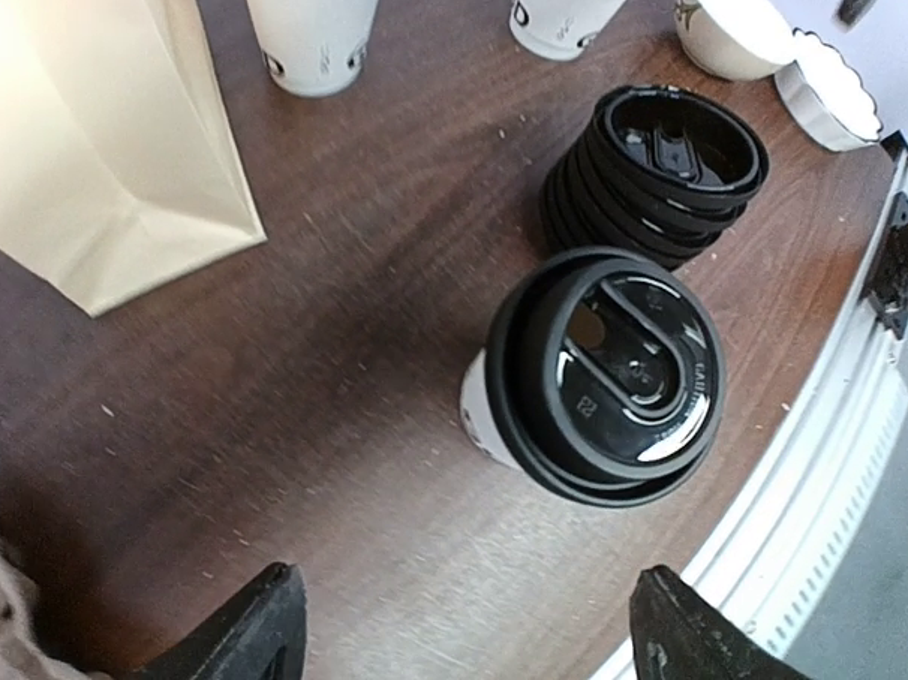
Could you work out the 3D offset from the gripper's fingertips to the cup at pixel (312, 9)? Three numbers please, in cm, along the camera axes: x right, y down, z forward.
(-7.6, -21.3, 11.2)

